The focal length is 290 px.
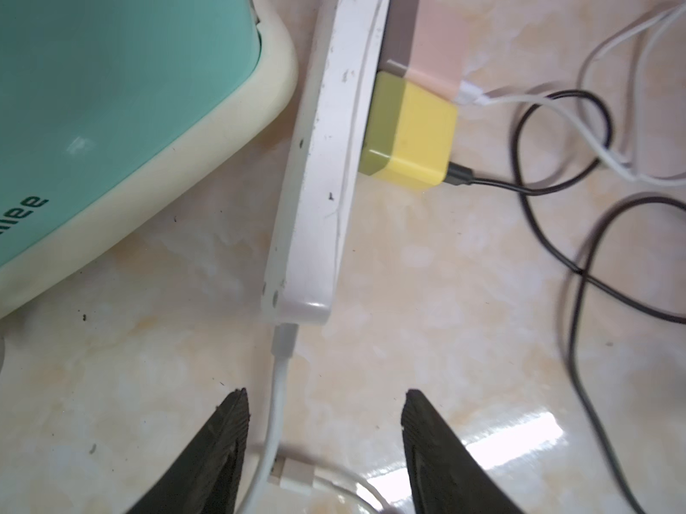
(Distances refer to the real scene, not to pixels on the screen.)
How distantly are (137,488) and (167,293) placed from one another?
0.099 metres

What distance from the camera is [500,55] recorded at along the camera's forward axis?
175 millimetres

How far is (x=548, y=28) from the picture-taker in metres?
0.178

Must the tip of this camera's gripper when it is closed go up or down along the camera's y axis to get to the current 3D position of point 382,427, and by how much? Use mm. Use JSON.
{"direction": "down", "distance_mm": 40}

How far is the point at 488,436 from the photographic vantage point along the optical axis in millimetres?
167

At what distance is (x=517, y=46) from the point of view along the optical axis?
0.576ft

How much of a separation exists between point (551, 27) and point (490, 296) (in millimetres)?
156

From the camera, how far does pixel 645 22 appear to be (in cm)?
18.2

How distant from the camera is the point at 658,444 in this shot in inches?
6.88

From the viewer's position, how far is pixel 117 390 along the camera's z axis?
0.151m

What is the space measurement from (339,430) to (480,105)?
19.1 cm

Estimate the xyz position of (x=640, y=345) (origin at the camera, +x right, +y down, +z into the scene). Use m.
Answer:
(0.165, 0.046, 0.176)

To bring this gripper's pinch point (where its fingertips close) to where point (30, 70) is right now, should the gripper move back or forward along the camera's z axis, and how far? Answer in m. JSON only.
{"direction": "back", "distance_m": 0.031}

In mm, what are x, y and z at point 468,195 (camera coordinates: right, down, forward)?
(71, -33, 171)

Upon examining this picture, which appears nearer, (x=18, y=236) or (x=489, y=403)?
(x=18, y=236)

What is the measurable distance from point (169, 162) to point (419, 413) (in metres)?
0.136

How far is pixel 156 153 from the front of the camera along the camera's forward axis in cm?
11.9

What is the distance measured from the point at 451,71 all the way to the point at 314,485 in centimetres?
21.4

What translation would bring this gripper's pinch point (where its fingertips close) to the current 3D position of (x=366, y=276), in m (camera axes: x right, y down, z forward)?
(0.020, -0.037, 0.068)

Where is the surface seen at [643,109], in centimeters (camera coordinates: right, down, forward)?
(17.6, -8.2, 18.0)

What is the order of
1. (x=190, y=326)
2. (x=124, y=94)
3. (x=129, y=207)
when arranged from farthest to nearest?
(x=190, y=326)
(x=129, y=207)
(x=124, y=94)

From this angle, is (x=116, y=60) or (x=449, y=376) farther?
(x=449, y=376)

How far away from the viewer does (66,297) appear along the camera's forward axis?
0.491ft

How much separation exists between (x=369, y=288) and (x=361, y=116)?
0.275 feet

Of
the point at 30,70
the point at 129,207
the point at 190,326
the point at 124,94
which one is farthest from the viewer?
the point at 190,326

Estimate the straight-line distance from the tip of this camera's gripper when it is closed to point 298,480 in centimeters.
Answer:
8.8
